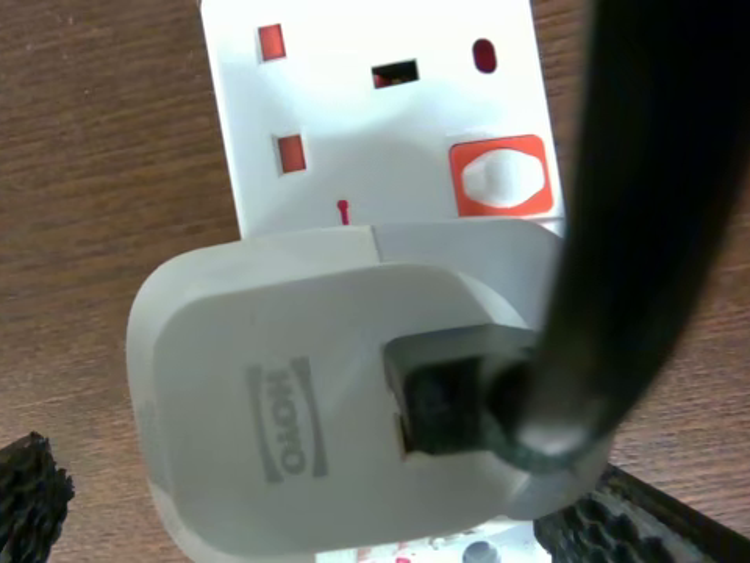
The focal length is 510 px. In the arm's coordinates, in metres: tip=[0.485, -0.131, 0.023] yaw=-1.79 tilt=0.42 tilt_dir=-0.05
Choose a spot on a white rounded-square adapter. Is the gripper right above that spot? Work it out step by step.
White rounded-square adapter: at (275, 344)
Where the gripper would land: (302, 465)
Gap right in the image ≈ -0.003 m
Gap up in the image ≈ 0.026 m
Image right, in the arm's axes = (cos(yaw), sin(yaw)) = (cos(-1.79), sin(-1.79)) = (-0.217, -0.976)
Image up, in the arm's axes = (-sin(yaw), cos(yaw)) = (0.976, -0.217)
Move = gap right · image right + gap up · image up = -0.003 · (-0.217, -0.976) + 0.026 · (0.976, -0.217) = (0.026, -0.003) m
Goal = tip + move = (0.485, -0.131) + (0.026, -0.003) = (0.511, -0.134) m
Distance to move = √(0.026² + (-0.003)²) = 0.026 m
Lined up (within 0.02 m)? 0.026 ≥ 0.02, so no
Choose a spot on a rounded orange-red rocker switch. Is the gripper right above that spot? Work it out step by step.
Rounded orange-red rocker switch: at (497, 177)
Where the gripper would land: (302, 465)
Gap right in the image ≈ 0.039 m
Gap up in the image ≈ 0.057 m
Image right, in the arm's axes = (cos(yaw), sin(yaw)) = (cos(-1.79), sin(-1.79)) = (-0.217, -0.976)
Image up, in the arm's axes = (-sin(yaw), cos(yaw)) = (0.976, -0.217)
Move = gap right · image right + gap up · image up = 0.039 · (-0.217, -0.976) + 0.057 · (0.976, -0.217) = (0.047, -0.050) m
Goal = tip + move = (0.485, -0.131) + (0.047, -0.050) = (0.532, -0.181) m
Distance to move = √(0.047² + (-0.050)²) = 0.069 m
Lined up (within 0.02 m)? 0.069 ≥ 0.02, so no
